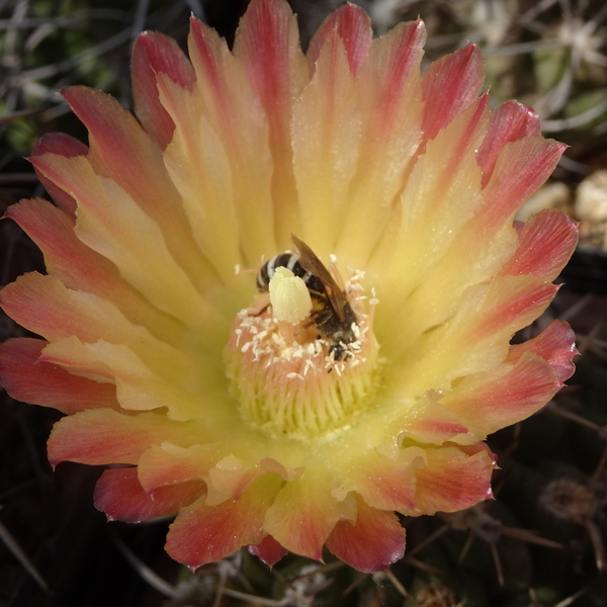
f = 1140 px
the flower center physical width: 0.5 in
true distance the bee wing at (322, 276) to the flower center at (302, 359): 0.4 in
